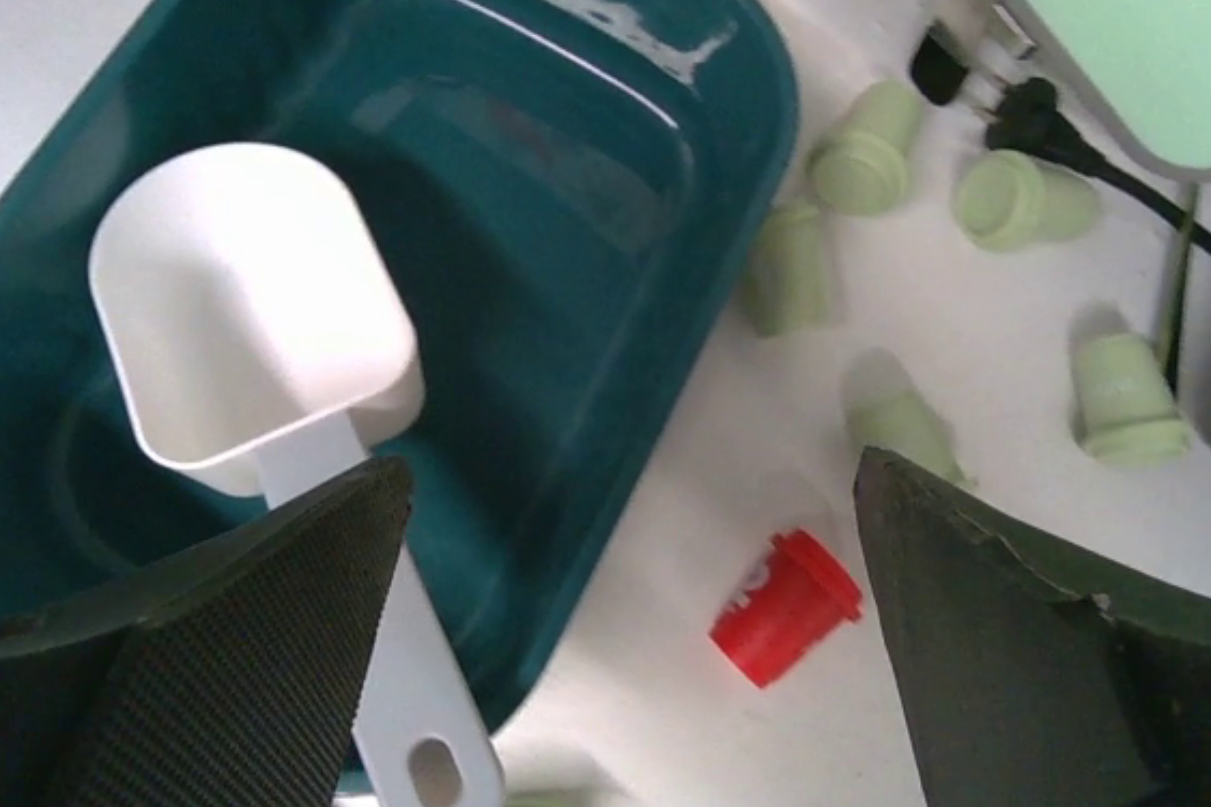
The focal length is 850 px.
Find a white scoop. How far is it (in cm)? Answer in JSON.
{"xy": [254, 326], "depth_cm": 20.7}
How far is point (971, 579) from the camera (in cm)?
9.9
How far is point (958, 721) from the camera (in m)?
0.104
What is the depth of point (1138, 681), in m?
0.066
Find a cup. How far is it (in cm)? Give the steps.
Position in the image: (857, 166)
Edge pixels: (851, 215), (877, 82)
Size in the image = sqrt((877 - 851)^2 + (215 - 82)^2) = 136 px
Physical size: about 4.9 cm
Depth = focal length * physical size / size in the image = 850 * 4.9 / 136 = 30.6 cm
